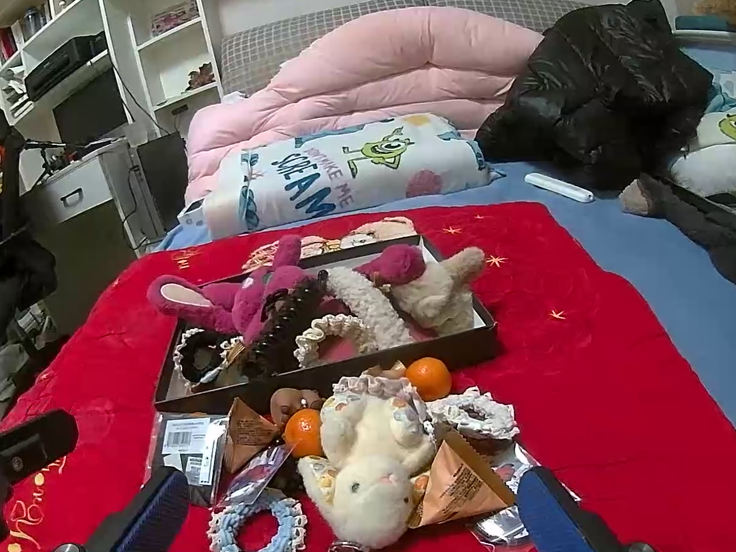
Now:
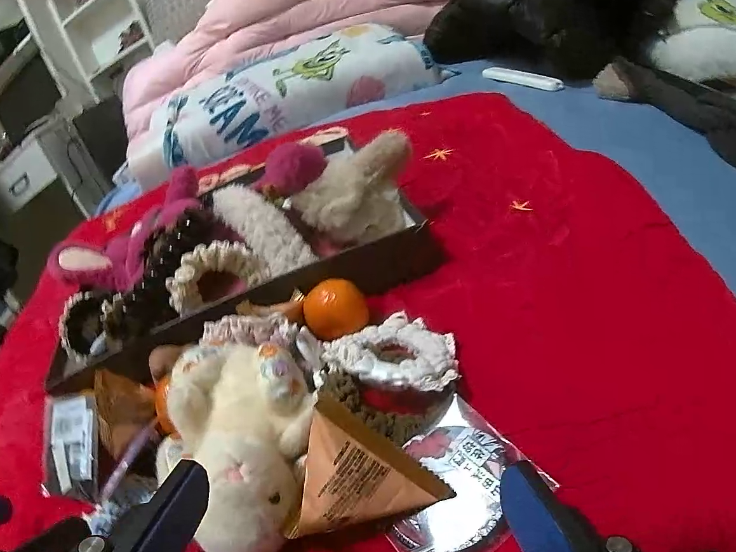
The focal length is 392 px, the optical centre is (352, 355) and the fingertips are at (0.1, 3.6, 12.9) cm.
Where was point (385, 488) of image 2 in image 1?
[479, 495]
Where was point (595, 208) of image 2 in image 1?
[612, 320]
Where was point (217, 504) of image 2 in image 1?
[374, 501]
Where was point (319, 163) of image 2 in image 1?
[421, 266]
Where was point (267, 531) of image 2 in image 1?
[401, 521]
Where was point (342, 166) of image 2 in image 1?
[437, 270]
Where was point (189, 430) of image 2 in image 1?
[339, 452]
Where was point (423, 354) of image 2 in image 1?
[498, 416]
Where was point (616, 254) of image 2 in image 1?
[624, 356]
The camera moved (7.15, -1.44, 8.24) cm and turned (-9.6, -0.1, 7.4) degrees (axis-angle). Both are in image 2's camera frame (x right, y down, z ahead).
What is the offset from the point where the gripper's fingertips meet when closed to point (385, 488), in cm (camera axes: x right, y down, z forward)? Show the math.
Match in image 1: (479, 495)
Lens distortion: too large to triangulate
Depth ≈ 14.0 cm
Right of the camera ≈ 1.2 cm
Down from the camera ≈ 4.9 cm
Offset = (right, down, depth) - fingertips = (1.2, 4.9, 14.0) - (0.1, 3.6, 12.9) = (1.1, 1.3, 1.1) cm
Between the fingers? maybe
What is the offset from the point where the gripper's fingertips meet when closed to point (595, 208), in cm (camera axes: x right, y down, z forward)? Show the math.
Match in image 1: (612, 320)
Lens distortion: too large to triangulate
Depth ≈ 23.1 cm
Right of the camera ≈ 17.7 cm
Down from the camera ≈ -10.7 cm
Offset = (right, down, depth) - fingertips = (17.7, -10.7, 23.1) - (0.1, 3.6, 12.9) = (17.6, -14.3, 10.2) cm
Between the fingers? no
